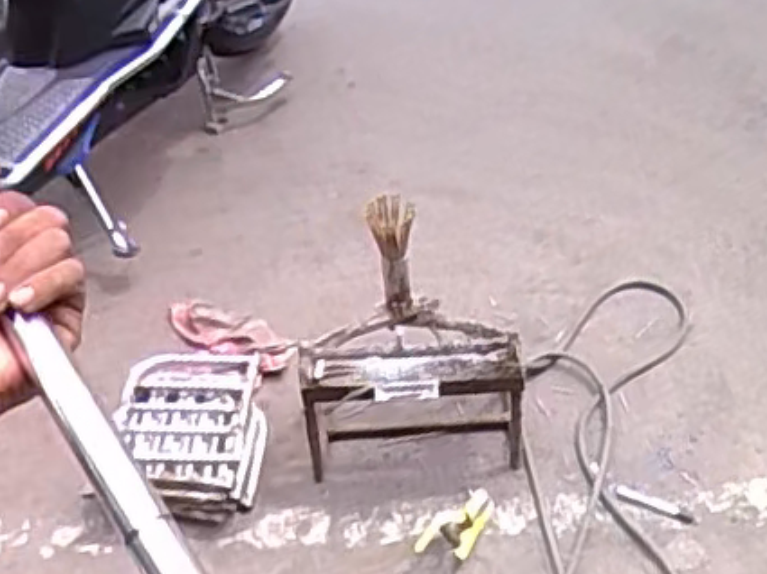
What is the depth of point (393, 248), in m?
1.804
